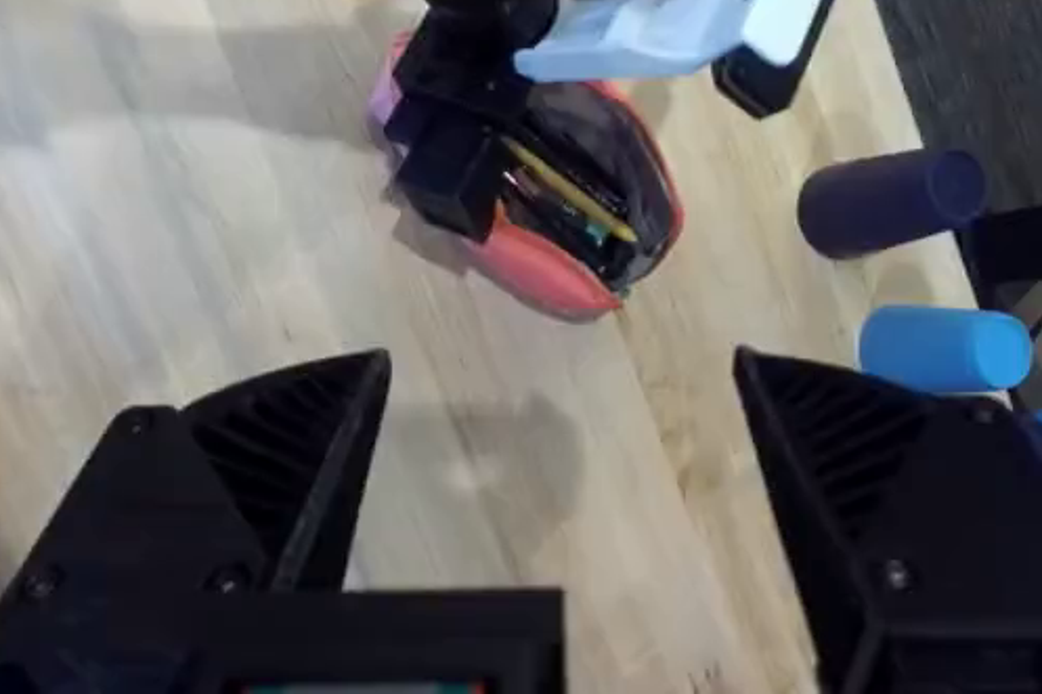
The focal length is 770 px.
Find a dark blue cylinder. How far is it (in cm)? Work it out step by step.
Pixel: (885, 200)
Opposite edges: (798, 221), (985, 180)
Apparent size = sqrt((985 - 798)^2 + (221 - 180)^2) = 191 px
True size: about 13.3 cm
Distance from the camera = focal length * true size / apparent size = 770 * 13.3 / 191 = 53.6 cm
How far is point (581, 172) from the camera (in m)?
0.51
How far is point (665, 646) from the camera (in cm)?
55.3
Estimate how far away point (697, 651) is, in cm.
56.1
